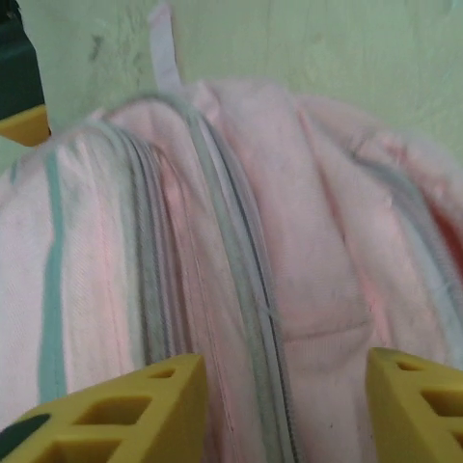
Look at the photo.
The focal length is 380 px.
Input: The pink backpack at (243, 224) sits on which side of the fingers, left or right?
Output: Left.
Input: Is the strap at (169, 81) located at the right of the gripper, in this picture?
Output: No.
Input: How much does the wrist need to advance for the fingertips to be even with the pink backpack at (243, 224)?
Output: 4.0 cm.
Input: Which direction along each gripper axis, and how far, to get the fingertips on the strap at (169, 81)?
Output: 9.4 cm left, 4.6 cm up, 26.2 cm forward.
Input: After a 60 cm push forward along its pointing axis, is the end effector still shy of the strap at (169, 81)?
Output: No.
